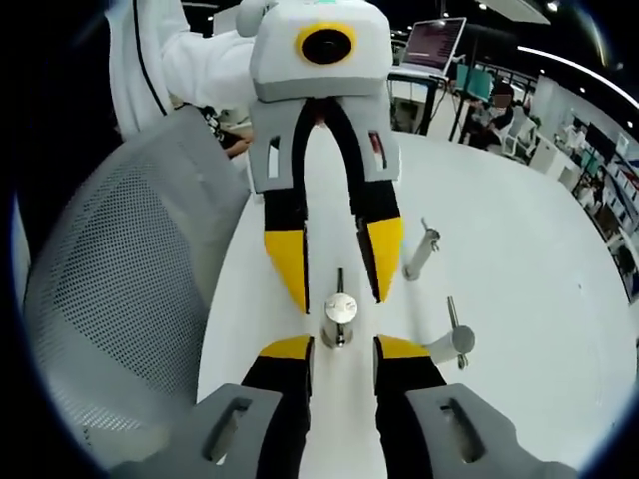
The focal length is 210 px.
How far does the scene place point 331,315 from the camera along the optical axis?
0.116 metres

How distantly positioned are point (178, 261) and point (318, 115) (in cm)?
19.0

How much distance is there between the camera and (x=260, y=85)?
8.4 cm

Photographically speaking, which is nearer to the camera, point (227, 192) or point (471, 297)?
point (471, 297)

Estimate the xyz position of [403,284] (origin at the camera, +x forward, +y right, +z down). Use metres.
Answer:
(0.201, 0.071, 0.041)

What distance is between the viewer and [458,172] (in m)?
0.364

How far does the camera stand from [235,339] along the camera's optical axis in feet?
0.523

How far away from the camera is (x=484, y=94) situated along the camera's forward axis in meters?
0.996

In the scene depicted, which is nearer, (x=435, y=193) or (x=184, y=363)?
(x=184, y=363)

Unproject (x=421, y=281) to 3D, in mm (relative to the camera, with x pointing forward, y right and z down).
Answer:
(203, 92, 40)

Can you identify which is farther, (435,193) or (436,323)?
(435,193)

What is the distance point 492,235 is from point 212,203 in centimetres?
39.1

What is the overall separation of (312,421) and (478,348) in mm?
165

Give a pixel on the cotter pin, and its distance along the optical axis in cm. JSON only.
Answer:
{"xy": [339, 280], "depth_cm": 20.0}

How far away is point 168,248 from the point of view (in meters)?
0.164

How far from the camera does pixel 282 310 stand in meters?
0.181

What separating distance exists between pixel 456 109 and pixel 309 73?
82.54 inches

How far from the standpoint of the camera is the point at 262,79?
80 millimetres
